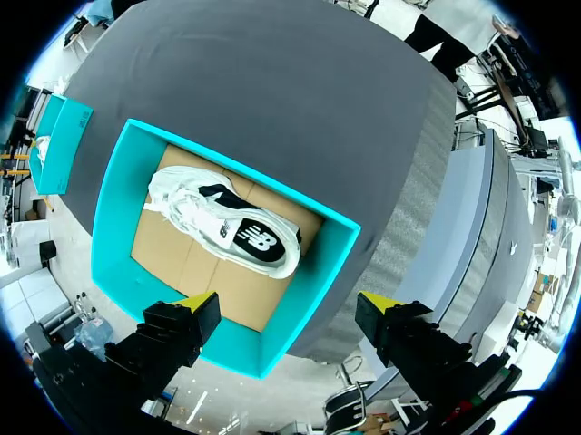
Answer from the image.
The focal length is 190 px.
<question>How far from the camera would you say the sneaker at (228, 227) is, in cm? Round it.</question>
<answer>25 cm</answer>
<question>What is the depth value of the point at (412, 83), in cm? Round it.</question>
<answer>34 cm</answer>
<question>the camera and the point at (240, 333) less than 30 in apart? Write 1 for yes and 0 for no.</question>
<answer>1</answer>
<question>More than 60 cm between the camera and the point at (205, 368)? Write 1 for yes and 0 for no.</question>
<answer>1</answer>
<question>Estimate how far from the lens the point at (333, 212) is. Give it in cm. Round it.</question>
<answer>22 cm</answer>
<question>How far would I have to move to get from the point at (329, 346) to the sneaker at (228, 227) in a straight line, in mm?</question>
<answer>387 mm</answer>
